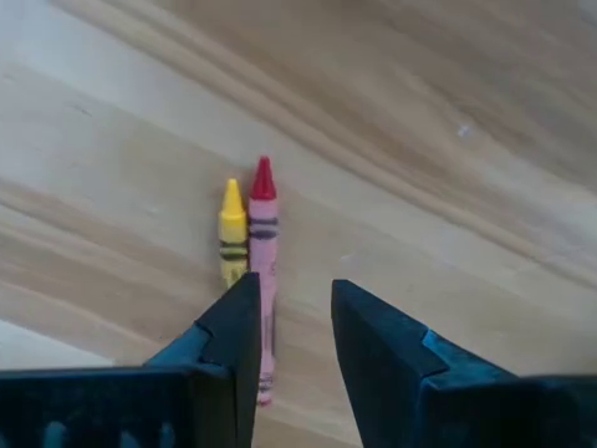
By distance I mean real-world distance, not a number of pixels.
Query: How far would I have to move to get from the point at column 219, row 309 to the point at column 472, row 388 in a straight line? Reply in plain English.
Result: That's roughly 4.8 centimeters.
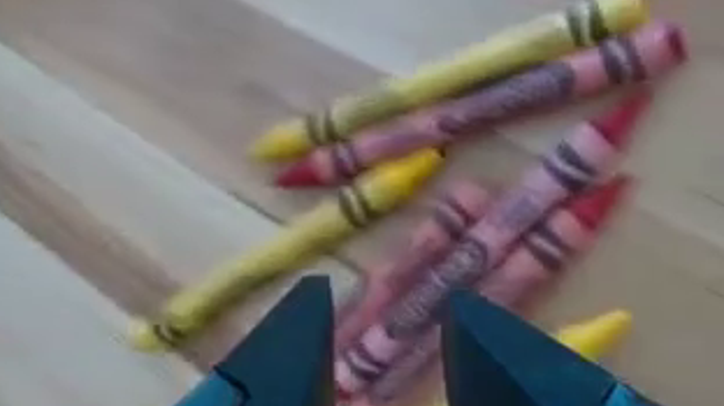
Query: How far would I have to move to get from the point at column 142, row 191 to the point at column 400, row 19 in a straight line? Reply in plain English.
Result: That's roughly 8.3 centimeters.
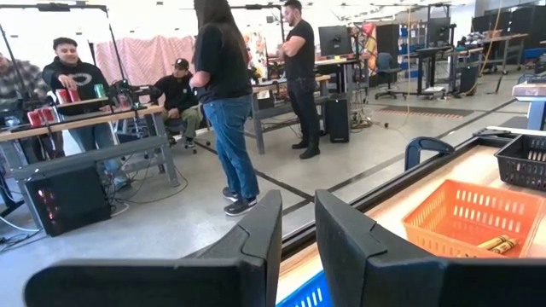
Query: How far would I have to move to get from the point at column 332, row 120 to the point at column 390, row 35 in a straight line? Reply in plain English.
Result: That's roughly 211.4 centimeters.
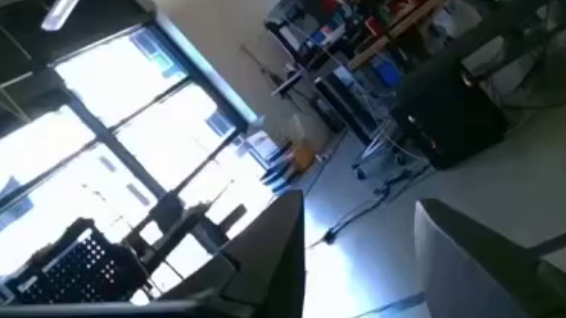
Query: How far would I have to move to get from the point at column 323, row 306 to the point at column 112, row 173 in a straight line? Reply in plain English.
Result: That's roughly 212.1 centimeters.
